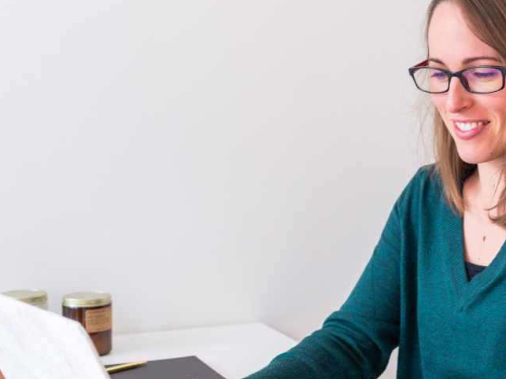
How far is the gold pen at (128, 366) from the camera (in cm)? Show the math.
Edges: (105, 370), (147, 362)
Physical size across the line of sight ≈ 7.1 cm
Size in pixels = √((147 - 105)² + (370 - 362)²) = 43 px
Focal length ≈ 680 px
Distance = focal length × physical size / size in pixels = 680 × 7.1 / 43 = 112.3 cm
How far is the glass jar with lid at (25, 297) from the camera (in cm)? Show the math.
Edges: (3, 292), (48, 308)
Physical size across the line of sight ≈ 8.2 cm
Size in pixels = √((48 - 3)² + (308 - 292)²) = 48 px
Distance = focal length × physical size / size in pixels = 680 × 8.2 / 48 = 116.2 cm
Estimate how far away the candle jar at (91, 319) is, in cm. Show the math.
Edges: (100, 292), (100, 355)
Physical size across the line of sight ≈ 11.2 cm
Size in pixels = 355 - 292 = 63 px
Distance = focal length × physical size / size in pixels = 680 × 11.2 / 63 = 120.9 cm
